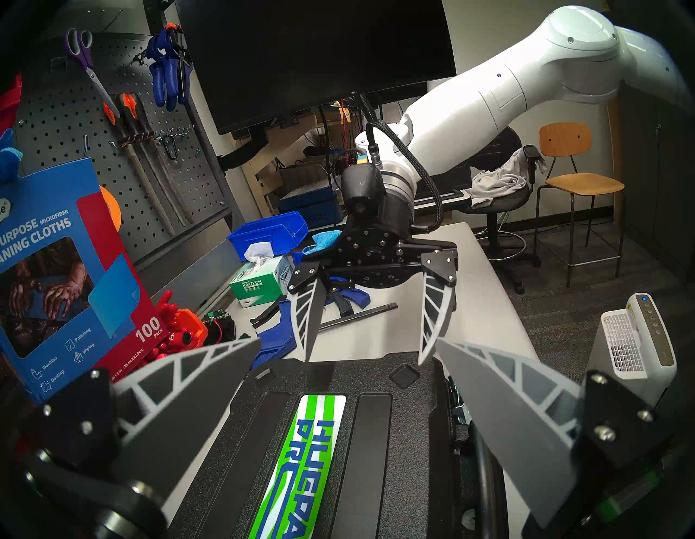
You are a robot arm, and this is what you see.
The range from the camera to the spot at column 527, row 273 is 1.787 metres.
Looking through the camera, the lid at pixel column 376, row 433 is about 0.184 metres away.
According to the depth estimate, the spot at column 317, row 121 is 0.951 metres from the camera.
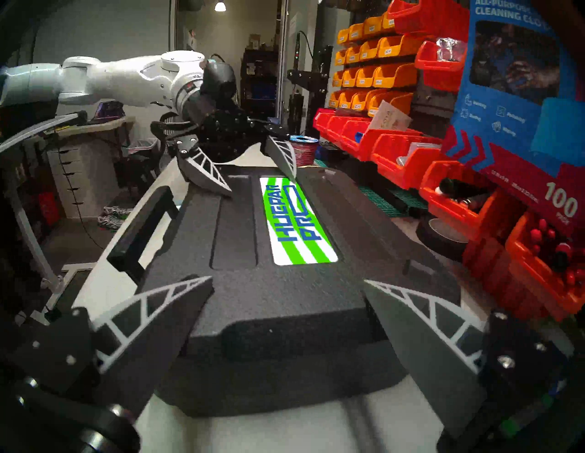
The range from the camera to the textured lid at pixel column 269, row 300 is 0.113 metres.
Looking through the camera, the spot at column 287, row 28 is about 1.671 metres away.
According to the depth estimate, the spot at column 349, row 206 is 0.212 metres from the camera.
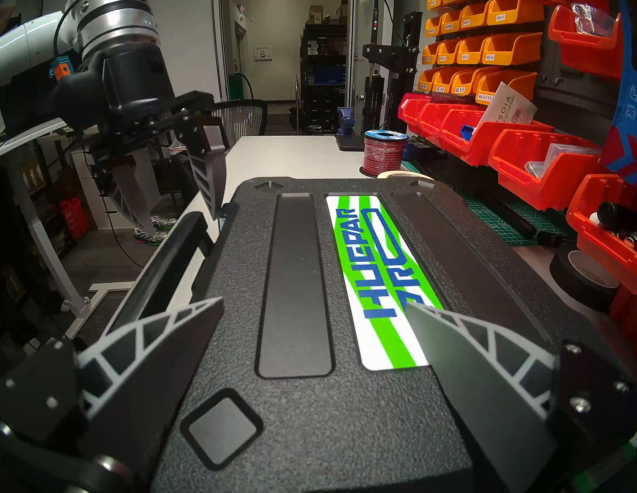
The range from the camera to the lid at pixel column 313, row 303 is 0.119 metres.
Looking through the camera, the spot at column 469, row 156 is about 0.395 metres away.
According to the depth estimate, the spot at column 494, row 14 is 0.382 metres from the camera.
